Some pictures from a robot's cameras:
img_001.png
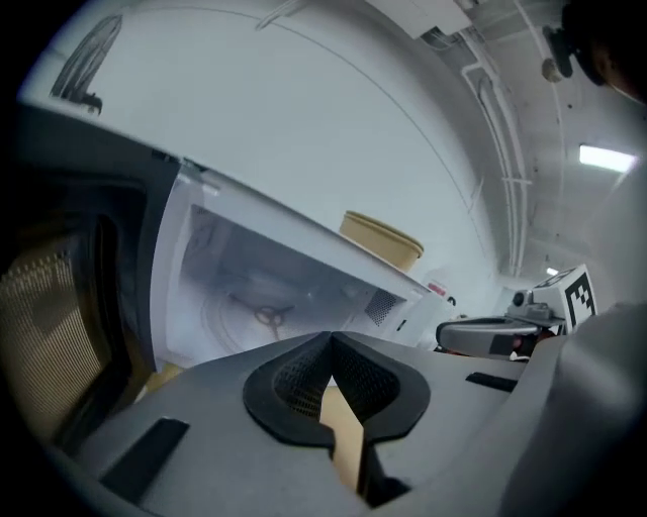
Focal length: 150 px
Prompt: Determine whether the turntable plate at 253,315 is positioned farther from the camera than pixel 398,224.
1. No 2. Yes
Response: 1

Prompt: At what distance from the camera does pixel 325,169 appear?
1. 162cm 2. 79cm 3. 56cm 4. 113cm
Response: 2

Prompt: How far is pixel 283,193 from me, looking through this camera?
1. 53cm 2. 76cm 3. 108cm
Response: 2

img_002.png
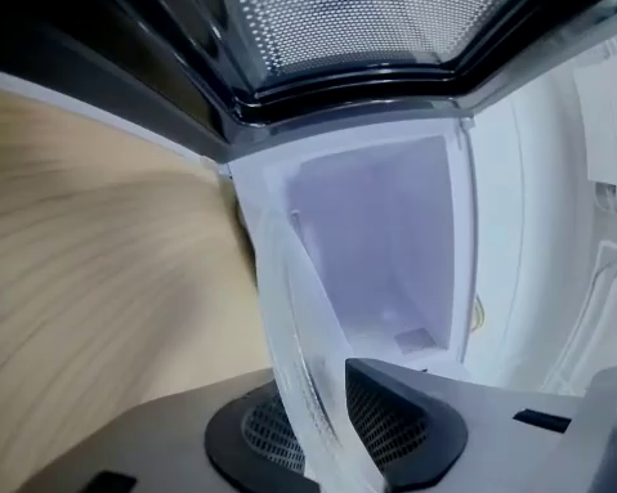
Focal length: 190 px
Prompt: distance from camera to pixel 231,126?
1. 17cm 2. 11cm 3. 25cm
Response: 2

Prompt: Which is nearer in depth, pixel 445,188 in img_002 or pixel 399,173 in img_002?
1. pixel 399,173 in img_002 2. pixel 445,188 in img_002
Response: 2

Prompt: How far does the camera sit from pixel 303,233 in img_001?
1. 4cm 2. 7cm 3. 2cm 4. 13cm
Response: 4

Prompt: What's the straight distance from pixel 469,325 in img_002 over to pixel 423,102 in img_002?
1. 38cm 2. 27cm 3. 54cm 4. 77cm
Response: 2

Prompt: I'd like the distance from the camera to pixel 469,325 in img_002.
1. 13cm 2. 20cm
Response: 2

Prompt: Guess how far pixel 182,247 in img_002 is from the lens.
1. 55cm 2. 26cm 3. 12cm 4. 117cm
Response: 3

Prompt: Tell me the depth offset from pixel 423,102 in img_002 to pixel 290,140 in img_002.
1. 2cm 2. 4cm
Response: 2

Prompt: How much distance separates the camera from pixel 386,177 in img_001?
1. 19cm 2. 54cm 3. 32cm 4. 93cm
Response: 4

